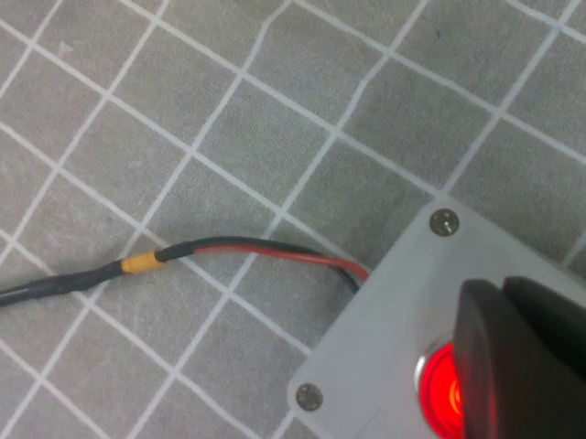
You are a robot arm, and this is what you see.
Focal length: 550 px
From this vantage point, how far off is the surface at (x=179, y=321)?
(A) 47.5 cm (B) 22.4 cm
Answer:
B
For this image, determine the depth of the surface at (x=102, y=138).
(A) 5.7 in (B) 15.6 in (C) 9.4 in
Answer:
C
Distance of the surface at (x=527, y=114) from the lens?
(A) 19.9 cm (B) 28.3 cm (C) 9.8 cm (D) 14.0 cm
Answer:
A
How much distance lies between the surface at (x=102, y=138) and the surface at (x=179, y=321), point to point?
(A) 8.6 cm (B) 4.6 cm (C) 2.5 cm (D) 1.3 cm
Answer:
A
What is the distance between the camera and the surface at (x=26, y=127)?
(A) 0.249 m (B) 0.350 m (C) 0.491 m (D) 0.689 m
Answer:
A
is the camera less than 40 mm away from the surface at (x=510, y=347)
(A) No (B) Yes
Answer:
A
